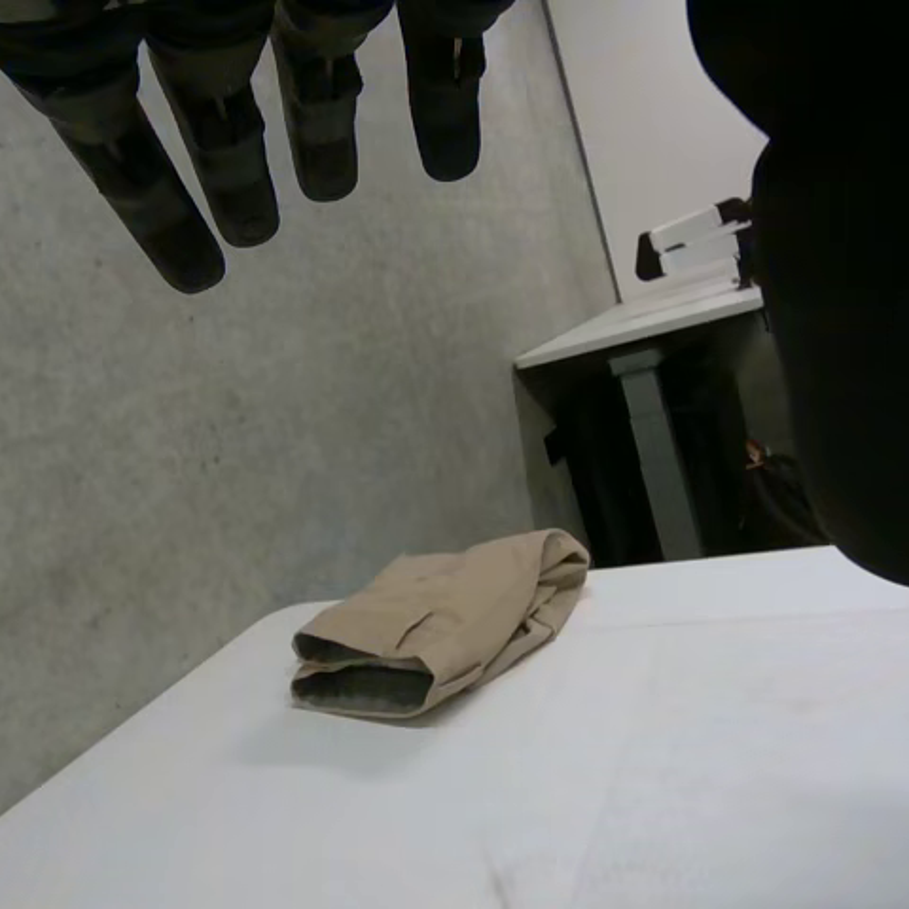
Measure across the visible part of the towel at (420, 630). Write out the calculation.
Physical size ≈ 28.7 cm
Edge pixels: (293, 692), (584, 551)
Size in pixels = sqrt((584 - 293)^2 + (692 - 551)^2) = 323 px
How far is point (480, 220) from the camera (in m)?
1.63
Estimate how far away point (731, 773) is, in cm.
41.0
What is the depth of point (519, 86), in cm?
194.3
